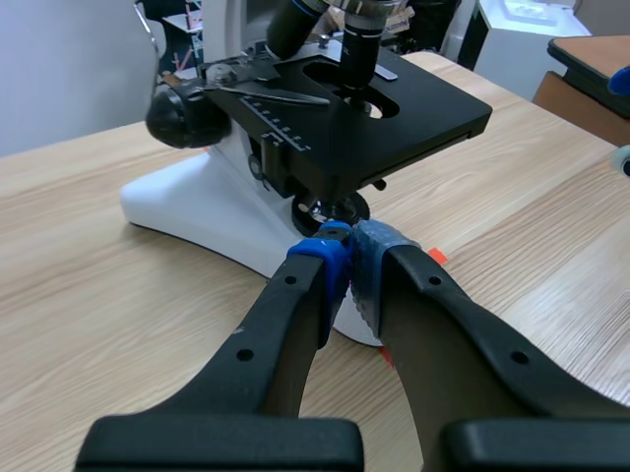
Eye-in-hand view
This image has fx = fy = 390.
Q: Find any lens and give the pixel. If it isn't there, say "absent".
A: (359, 43)
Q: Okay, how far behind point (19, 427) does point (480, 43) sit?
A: around 124.0 centimeters
